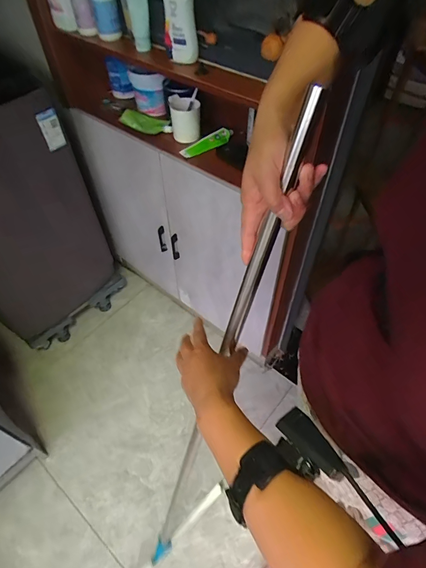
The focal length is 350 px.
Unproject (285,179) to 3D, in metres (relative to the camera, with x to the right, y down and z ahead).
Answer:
(0.074, -0.107, 0.358)

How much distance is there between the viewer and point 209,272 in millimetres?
1192

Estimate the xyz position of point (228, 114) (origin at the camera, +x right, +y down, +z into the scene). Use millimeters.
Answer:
(44, -487, 1004)

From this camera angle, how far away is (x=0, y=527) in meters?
1.08

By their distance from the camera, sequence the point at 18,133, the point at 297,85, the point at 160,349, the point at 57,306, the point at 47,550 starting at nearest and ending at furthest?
the point at 297,85, the point at 18,133, the point at 47,550, the point at 160,349, the point at 57,306

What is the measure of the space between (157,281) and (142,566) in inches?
40.83

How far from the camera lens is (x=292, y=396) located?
1.35 metres

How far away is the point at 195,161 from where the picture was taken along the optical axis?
944 millimetres

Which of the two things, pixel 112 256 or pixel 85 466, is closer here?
pixel 85 466

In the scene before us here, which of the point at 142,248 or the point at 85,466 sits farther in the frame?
the point at 142,248

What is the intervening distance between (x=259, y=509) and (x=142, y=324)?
4.228 feet

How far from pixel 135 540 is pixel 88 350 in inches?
27.29

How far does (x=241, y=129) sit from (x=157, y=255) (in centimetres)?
69.7

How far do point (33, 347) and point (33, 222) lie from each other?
48.7 centimetres

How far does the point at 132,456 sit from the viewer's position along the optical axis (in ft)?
3.96

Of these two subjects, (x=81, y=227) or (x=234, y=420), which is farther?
(x=81, y=227)

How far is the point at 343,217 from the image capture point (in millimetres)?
1374

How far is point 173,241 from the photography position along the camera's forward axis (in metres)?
1.19

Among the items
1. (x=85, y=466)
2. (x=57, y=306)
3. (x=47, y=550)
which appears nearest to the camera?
(x=47, y=550)

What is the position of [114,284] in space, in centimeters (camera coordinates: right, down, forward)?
(-44.1, 0.1, 156.5)

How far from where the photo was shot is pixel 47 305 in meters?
1.66

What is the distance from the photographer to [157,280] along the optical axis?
1.62 metres
